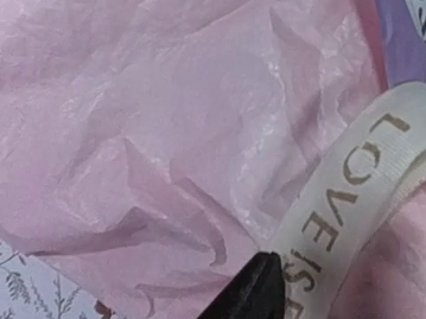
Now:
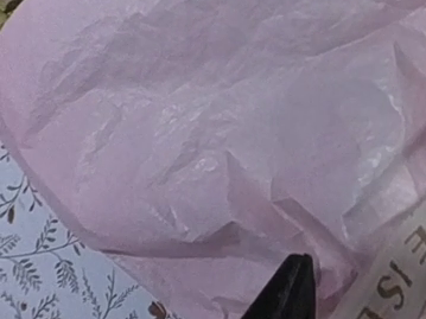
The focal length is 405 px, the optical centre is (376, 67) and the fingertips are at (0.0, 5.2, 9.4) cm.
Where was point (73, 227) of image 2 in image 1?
[2, 234]
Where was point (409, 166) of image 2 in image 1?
[294, 132]
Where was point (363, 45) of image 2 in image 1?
[239, 15]
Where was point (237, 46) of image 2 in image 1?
[120, 33]
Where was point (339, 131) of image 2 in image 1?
[224, 104]
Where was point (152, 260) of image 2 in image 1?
[78, 256]
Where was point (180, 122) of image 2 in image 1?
[78, 115]
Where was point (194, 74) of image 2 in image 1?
[84, 66]
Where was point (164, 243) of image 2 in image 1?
[80, 237]
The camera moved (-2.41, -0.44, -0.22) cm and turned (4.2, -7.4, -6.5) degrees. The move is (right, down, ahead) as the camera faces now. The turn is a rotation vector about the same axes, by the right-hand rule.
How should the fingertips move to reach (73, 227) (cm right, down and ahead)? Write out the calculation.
Match in image 1: (2, 234)
Lens distortion: too large to triangulate
Estimated depth ≈ 12.3 cm
Right of the camera ≈ -12.2 cm
Down from the camera ≈ 6.5 cm
Offset = (right, down, depth) - fingertips = (-12.2, 6.5, 12.3) - (0.0, 5.2, 9.4) = (-12.2, 1.3, 2.9) cm
Is that point where the fingertips would close? no
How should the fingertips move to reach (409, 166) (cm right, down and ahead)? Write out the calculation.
Match in image 1: (294, 132)
Lens distortion: small
Corrected for the turn = (294, 132) rotated by (-4.2, 7.4, 6.5) degrees = (338, 155)
Shift in x = 338 - 409 = -71 px
Pixels from centre = 338 - 376 = -38 px
Depth = (focal length * move right - pixels from centre * move ahead) / shift = (405 * (-2.41) - (-38) * (-0.22)) / (-71) = (-976.05 - 8.36) / (-71) = -984.41 / (-71) = 13.9 cm
Right of the camera = (x - centre x) * depth / focal length = (409 - 376) * 13.9 / 405 = 1.1 cm
Down from the camera = (y - centre y) * depth / focal length = (166 - 67) * 13.9 / 405 = 3.4 cm
Offset = (right, down, depth) - fingertips = (1.1, 3.4, 13.9) - (0.0, 5.2, 9.4) = (1.1, -1.8, 4.5) cm
Is that point where the fingertips would close? no
